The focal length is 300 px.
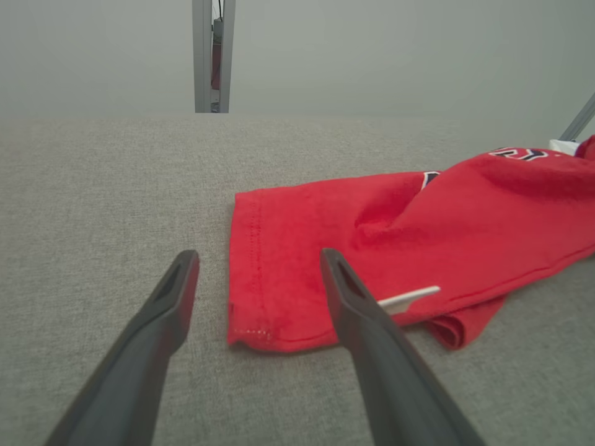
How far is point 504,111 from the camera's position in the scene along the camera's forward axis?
0.82 m

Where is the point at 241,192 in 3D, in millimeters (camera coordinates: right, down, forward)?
(-39, -22, 216)

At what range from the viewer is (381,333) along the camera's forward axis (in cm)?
7.2

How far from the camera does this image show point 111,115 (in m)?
0.54

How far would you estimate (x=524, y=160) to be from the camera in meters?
0.22

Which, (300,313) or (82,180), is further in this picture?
(82,180)

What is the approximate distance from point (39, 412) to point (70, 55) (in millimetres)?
563

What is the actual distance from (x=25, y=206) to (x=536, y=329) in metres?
0.30

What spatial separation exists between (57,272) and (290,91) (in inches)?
23.09

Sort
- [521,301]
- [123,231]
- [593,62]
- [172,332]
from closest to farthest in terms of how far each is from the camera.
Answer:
[172,332], [123,231], [521,301], [593,62]

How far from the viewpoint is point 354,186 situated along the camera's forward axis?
0.21 meters

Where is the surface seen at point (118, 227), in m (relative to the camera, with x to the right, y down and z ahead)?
(-0.103, 0.002, 0.168)

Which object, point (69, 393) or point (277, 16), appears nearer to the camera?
point (69, 393)

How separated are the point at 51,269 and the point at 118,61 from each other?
19.31 inches

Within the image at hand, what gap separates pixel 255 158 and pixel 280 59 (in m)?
0.41

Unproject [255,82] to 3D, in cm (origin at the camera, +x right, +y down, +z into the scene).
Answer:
(-8.1, -27.5, 60.2)

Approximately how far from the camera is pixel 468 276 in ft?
0.56

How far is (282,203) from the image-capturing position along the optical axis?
0.623 ft

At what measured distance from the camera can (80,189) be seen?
18.6 cm

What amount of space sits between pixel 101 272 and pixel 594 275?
0.31m

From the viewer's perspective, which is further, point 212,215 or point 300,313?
point 212,215

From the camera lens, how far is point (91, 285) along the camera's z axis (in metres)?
0.14

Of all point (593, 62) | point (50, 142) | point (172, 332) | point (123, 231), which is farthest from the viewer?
point (593, 62)
